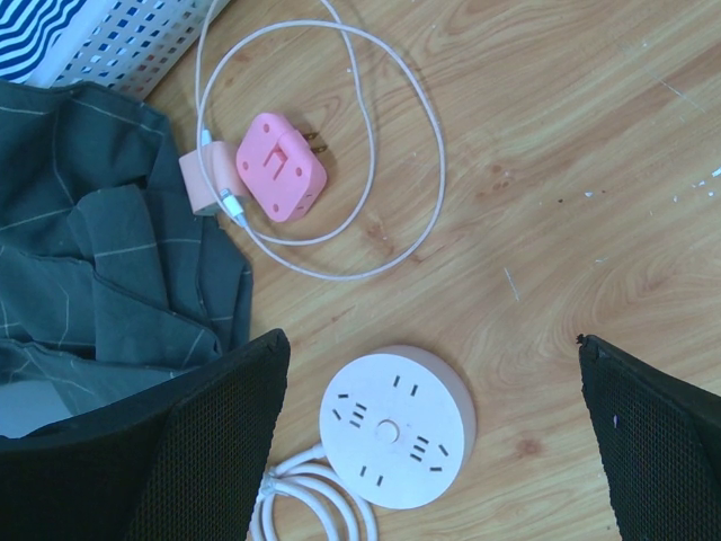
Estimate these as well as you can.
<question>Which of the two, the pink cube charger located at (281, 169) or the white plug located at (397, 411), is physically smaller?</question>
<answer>pink cube charger</answer>
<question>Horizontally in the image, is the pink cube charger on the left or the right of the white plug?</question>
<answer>left</answer>
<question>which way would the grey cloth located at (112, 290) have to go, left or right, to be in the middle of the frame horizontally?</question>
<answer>right</answer>
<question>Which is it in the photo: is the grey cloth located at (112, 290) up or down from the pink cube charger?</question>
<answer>down</answer>
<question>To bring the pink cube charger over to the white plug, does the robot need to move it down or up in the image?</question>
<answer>down</answer>
